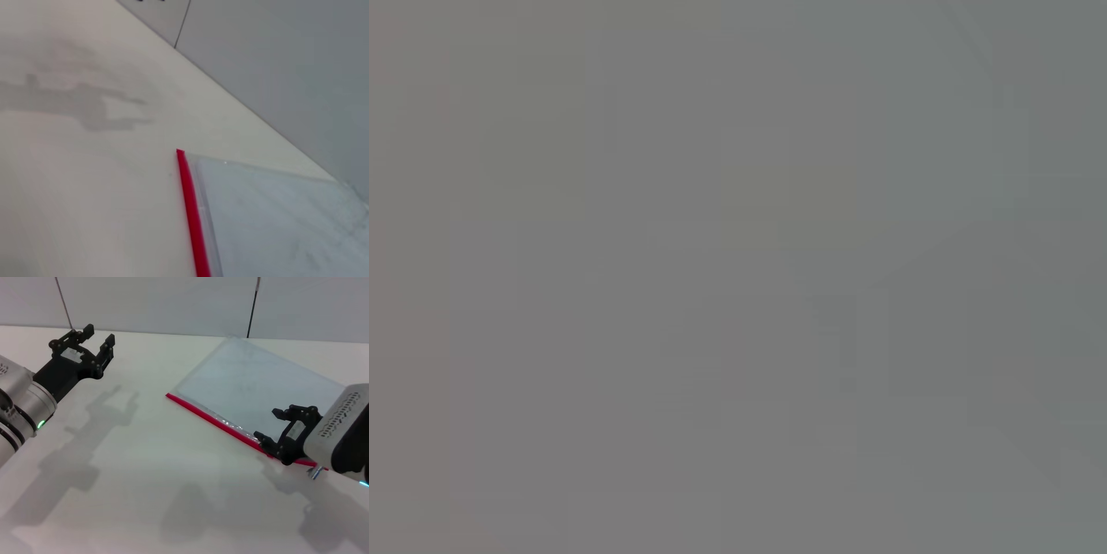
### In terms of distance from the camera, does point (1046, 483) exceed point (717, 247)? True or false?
True

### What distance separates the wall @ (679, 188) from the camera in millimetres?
Approximately 335 mm

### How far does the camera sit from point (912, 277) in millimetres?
Approximately 371 mm

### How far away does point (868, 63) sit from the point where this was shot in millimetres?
Approximately 366 mm

